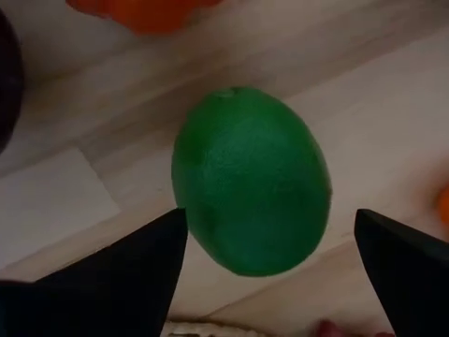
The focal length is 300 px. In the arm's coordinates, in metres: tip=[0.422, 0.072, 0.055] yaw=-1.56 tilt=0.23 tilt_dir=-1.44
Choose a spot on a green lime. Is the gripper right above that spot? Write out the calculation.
Green lime: at (250, 183)
Where the gripper would land: (271, 218)
Offset right in the picture ~ -0.008 m
Offset up in the picture ~ 0.014 m
Picture right, in the arm's axes = (cos(yaw), sin(yaw)) = (cos(-1.56), sin(-1.56)) = (0.011, -1.000)
Picture up, in the arm's axes = (-sin(yaw), cos(yaw)) = (1.000, 0.011)
Move = offset right * picture right + offset up * picture up = -0.008 * (0.011, -1.000) + 0.014 * (1.000, 0.011) = (0.014, 0.008) m
Goal = tip + move = (0.422, 0.072) + (0.014, 0.008) = (0.436, 0.080) m
Length of the move = sqrt(0.014**2 + 0.008**2) = 0.016 m
Lined up (within 0.02 m)? 0.016 < 0.02, so yes
